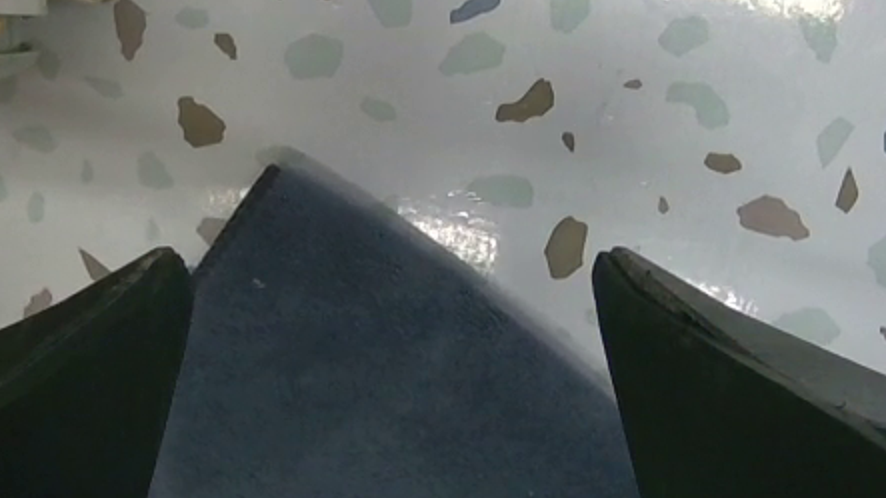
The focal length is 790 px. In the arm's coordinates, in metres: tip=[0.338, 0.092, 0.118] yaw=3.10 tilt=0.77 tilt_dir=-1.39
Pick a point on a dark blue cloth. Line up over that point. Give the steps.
Dark blue cloth: at (387, 463)
Going straight down, the gripper lands at: (461, 184)
Offset right in the picture ~ -0.024 m
Offset up in the picture ~ -0.095 m
Picture right, in the arm's axes = (cos(yaw), sin(yaw)) = (cos(3.10), sin(3.10)) = (-0.999, 0.042)
Picture up, in the arm's axes = (-sin(yaw), cos(yaw)) = (-0.042, -0.999)
Move = offset right * picture right + offset up * picture up = -0.024 * (-0.999, 0.042) + (-0.095) * (-0.042, -0.999) = (0.028, 0.094) m
Target = tip + move = (0.338, 0.092) + (0.028, 0.094) = (0.366, 0.186) m
Length of the move = sqrt(0.028**2 + 0.094**2) = 0.098 m
Lined up before moving (within 0.02 m)? 0.098 >= 0.02, so no
